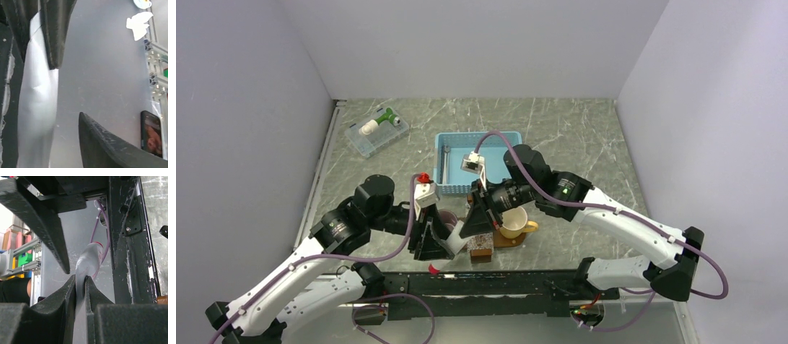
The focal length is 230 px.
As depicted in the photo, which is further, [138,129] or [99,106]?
[138,129]

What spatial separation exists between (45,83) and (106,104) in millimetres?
473

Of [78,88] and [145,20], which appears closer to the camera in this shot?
[78,88]

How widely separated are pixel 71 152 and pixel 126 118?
203 millimetres

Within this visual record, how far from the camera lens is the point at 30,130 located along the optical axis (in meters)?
0.11

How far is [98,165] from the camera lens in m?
0.10

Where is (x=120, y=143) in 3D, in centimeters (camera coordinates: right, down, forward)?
(1.4, 2.4, 9.7)

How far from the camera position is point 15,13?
0.09 meters

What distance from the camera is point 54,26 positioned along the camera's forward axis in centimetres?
9.6

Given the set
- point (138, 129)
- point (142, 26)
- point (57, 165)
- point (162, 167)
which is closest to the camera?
point (162, 167)

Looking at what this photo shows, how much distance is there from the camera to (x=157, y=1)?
3.939 feet

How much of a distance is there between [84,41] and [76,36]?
25 millimetres

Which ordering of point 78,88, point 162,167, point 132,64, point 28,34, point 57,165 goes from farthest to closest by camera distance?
point 132,64
point 78,88
point 57,165
point 28,34
point 162,167

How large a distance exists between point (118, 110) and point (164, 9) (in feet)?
2.83

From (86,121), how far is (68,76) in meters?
0.40

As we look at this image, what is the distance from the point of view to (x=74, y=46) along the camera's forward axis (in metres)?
0.56

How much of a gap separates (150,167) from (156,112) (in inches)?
25.80

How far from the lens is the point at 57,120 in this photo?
458 mm

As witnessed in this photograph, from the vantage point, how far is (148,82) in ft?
2.37

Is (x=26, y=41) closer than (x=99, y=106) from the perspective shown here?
Yes

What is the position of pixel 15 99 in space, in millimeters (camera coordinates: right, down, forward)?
(-128, 29, 411)

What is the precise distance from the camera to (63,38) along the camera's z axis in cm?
10.4

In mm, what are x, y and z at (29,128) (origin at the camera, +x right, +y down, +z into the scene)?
(-28, 22, 110)
